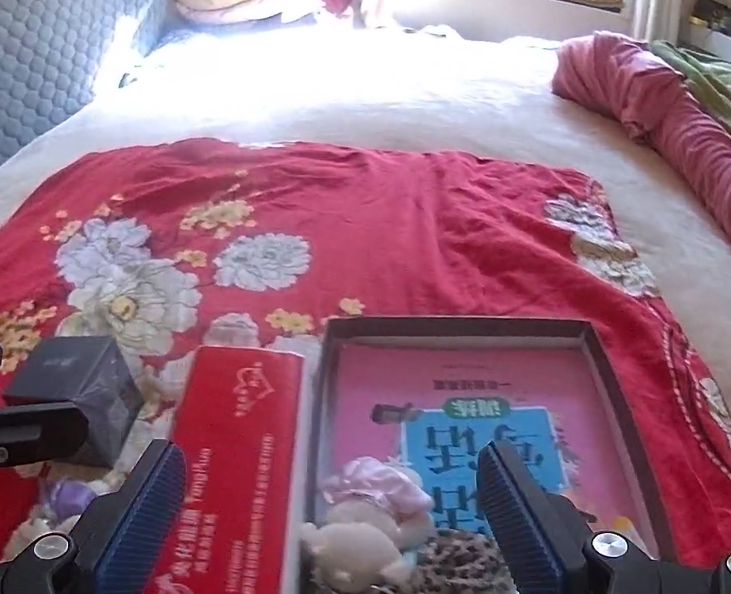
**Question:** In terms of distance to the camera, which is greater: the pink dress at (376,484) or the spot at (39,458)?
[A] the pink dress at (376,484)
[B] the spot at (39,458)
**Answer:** [A]

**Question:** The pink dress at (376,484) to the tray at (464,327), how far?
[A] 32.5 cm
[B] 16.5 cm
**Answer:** [B]

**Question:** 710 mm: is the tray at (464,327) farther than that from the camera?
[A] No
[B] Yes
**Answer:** [A]

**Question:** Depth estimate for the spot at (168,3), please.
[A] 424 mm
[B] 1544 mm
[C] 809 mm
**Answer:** [B]

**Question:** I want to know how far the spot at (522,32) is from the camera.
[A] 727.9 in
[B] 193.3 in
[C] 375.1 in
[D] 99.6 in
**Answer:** [D]

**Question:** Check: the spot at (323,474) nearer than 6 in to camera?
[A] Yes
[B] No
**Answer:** [B]

